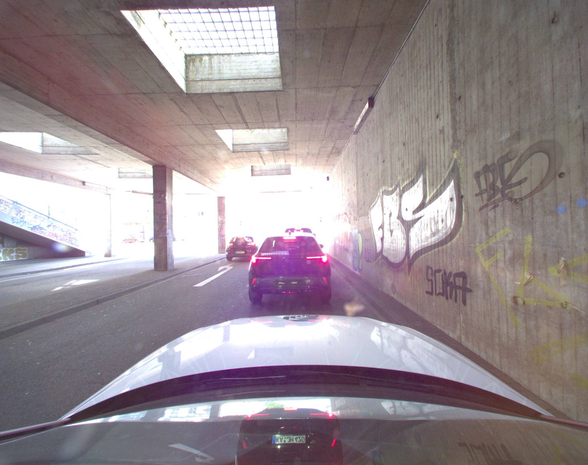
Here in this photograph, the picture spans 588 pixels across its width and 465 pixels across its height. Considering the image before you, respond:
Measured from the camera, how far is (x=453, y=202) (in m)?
2.89

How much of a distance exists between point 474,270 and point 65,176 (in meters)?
18.3

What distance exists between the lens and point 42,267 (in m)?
11.1

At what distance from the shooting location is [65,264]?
40.0 feet

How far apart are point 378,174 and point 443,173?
2.50 m

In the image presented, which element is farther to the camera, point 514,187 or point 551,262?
point 514,187

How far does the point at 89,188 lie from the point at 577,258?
1999cm

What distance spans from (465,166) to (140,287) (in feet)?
25.4

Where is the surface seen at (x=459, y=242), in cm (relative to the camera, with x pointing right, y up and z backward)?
(204, -14, -277)

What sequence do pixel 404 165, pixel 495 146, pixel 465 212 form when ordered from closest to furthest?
pixel 495 146
pixel 465 212
pixel 404 165

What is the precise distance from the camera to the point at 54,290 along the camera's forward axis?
6.12 m

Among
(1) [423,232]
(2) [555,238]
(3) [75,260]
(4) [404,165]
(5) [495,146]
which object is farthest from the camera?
(3) [75,260]

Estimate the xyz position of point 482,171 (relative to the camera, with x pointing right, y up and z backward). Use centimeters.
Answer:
(199, 63, -237)

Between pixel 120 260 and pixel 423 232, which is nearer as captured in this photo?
pixel 423 232

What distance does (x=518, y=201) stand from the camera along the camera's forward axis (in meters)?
2.03

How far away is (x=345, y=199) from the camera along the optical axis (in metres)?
9.13

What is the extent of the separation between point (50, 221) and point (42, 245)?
220cm

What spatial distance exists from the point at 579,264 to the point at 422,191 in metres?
2.17

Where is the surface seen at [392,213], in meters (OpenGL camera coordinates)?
(2.02, 0.36, -4.72)

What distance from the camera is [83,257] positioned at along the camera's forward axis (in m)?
15.3

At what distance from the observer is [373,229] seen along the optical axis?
5874 mm

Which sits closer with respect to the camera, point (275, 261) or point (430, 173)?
point (430, 173)

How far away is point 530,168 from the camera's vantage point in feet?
6.35
